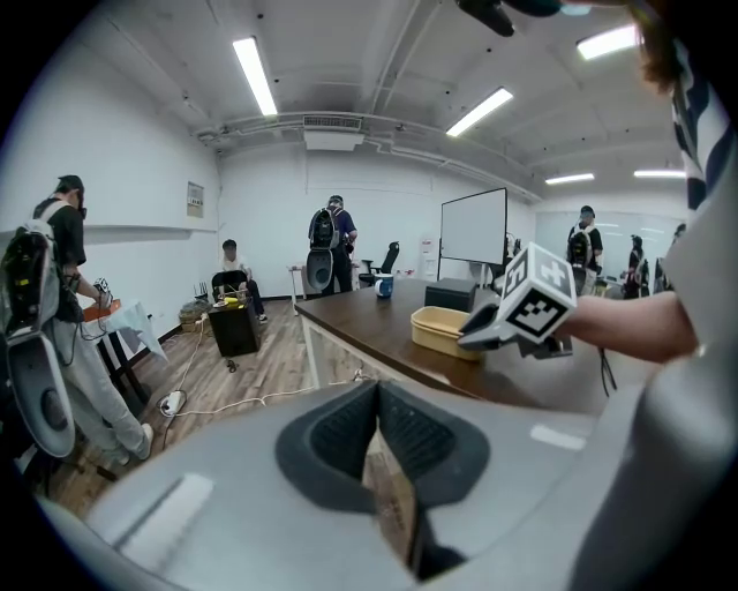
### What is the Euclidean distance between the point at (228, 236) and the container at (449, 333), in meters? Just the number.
4.04

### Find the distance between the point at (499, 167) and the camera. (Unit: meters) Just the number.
3.49

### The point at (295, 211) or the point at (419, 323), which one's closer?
point at (419, 323)

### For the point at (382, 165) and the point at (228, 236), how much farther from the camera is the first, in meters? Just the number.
0.44

